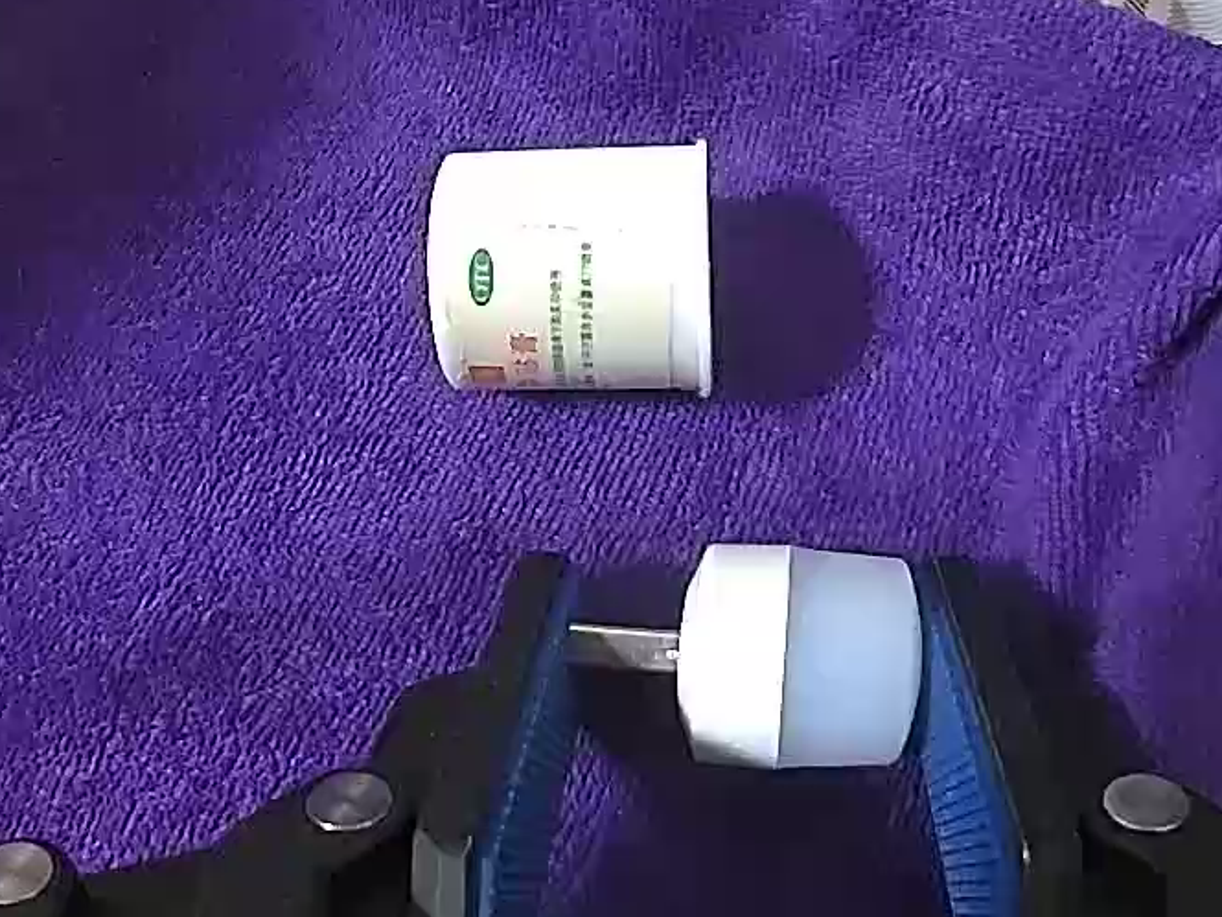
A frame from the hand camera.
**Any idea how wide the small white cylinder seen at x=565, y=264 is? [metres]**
Just about 0.031 metres.

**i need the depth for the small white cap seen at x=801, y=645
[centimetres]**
Close to 10.5 centimetres.

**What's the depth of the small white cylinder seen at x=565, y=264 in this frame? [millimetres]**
Maybe 121 millimetres.

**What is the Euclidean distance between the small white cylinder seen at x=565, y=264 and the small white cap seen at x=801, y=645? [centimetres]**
Looks like 4.7 centimetres.

